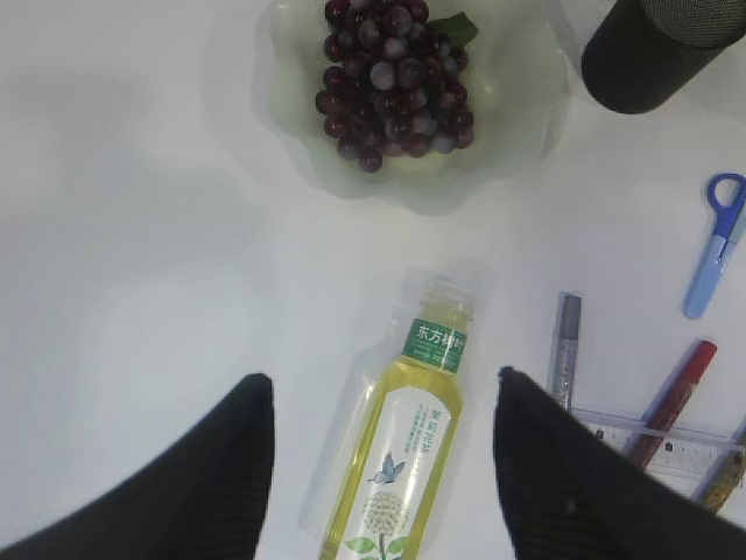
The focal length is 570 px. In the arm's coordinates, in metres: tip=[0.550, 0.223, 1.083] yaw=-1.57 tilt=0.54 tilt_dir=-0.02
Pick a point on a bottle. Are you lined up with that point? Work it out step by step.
Bottle: pixel (403, 454)
Spot straight below the gripper: (371, 374)
Error right in the image ≈ 0.021 m
Error up in the image ≈ -0.048 m
Image right, in the arm's axes = (cos(yaw), sin(yaw)) = (cos(-1.57), sin(-1.57)) = (0.001, -1.000)
Image up, in the arm's axes = (-sin(yaw), cos(yaw)) = (1.000, 0.001)
Move = error right × image right + error up × image up = 0.021 × (0.001, -1.000) + (-0.048) × (1.000, 0.001) = (-0.048, -0.021) m
New position = tip + move = (0.550, 0.223) + (-0.048, -0.021) = (0.502, 0.202) m
Distance to move = √((-0.048)² + (-0.021)²) = 0.052 m
Lined up (within 0.02 m)? 0.052 ≥ 0.02, so no
